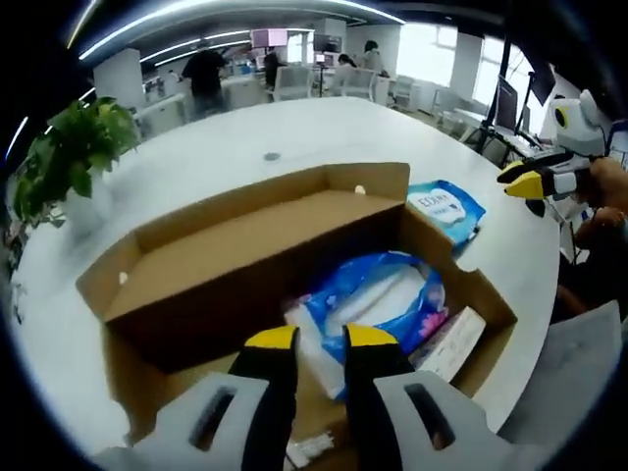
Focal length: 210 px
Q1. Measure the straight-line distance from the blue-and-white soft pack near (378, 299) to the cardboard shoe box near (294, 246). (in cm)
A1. approximately 7.7 cm

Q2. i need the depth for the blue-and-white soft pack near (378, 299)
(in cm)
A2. approximately 15.4 cm

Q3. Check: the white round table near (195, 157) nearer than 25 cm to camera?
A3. nope

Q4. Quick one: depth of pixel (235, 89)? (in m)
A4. approximately 2.094 m

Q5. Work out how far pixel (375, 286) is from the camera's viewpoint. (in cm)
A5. approximately 16.2 cm

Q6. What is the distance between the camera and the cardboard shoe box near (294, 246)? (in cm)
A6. approximately 14.2 cm

